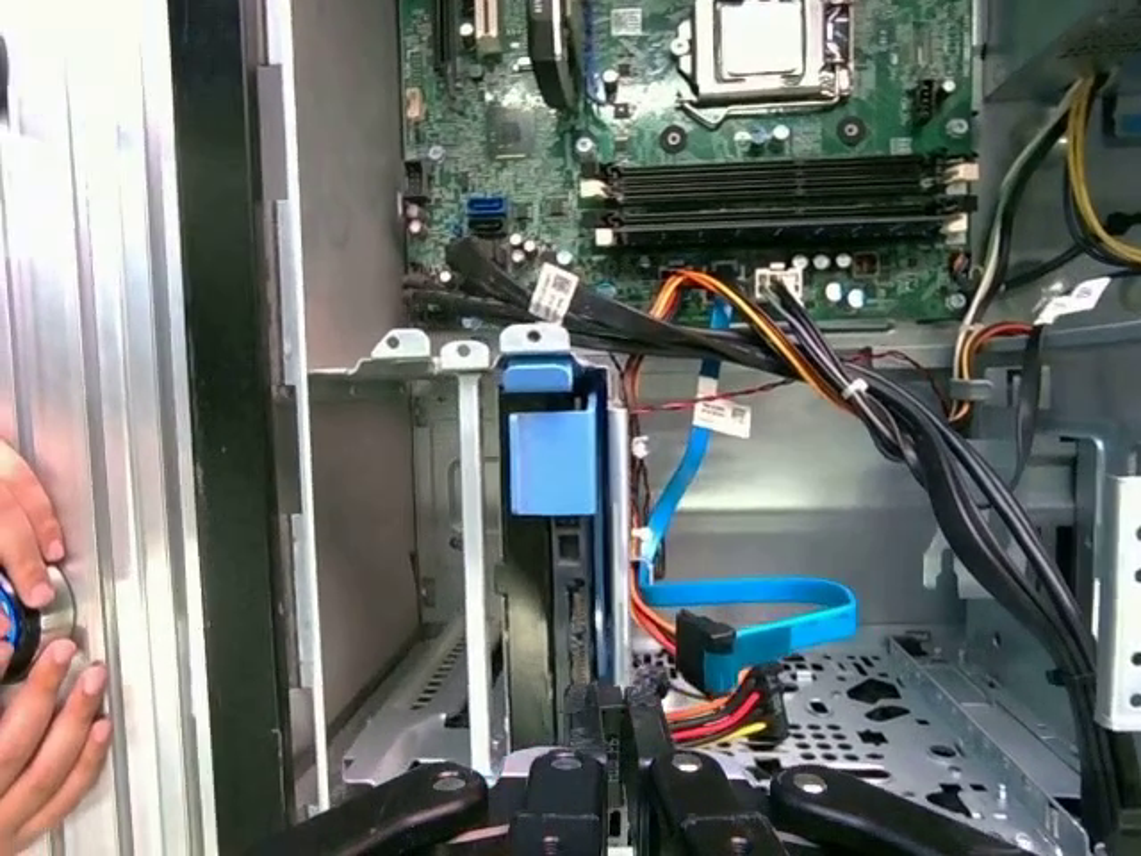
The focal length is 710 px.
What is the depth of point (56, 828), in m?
0.366
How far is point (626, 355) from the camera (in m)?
0.273
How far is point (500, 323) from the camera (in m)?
0.264
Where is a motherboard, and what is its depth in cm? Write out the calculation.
Location: (758, 143)
Opposite edges: (405, 161), (972, 161)
Apparent size = 972 - 405 = 567 px
Physical size ≈ 23.6 cm
Distance = focal length · physical size / apparent size = 710 · 23.6 / 567 = 29.6 cm
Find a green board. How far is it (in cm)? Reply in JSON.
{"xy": [482, 129], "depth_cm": 31.0}
